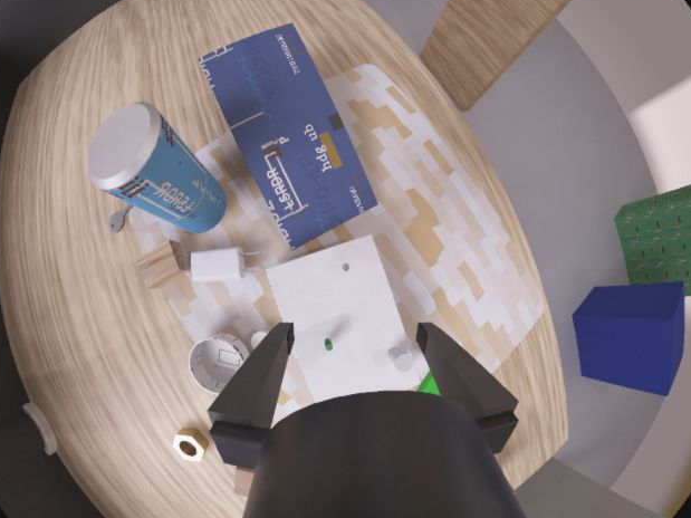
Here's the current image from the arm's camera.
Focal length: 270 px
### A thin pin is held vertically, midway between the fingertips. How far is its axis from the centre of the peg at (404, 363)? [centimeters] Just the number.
5

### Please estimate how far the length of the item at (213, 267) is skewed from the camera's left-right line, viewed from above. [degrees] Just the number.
7

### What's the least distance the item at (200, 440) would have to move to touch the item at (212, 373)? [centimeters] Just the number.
7

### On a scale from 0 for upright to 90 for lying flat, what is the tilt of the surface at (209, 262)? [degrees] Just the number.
90

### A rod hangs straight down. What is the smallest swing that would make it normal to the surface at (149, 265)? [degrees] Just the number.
0

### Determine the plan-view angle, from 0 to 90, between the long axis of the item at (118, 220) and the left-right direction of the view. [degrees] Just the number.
44

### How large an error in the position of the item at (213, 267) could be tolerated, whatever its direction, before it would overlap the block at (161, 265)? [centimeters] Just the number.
1

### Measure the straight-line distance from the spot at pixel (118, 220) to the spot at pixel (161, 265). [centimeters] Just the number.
9

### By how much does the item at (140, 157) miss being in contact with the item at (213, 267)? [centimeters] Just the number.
2

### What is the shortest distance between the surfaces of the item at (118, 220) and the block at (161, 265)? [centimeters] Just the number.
5

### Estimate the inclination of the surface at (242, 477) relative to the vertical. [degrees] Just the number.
89

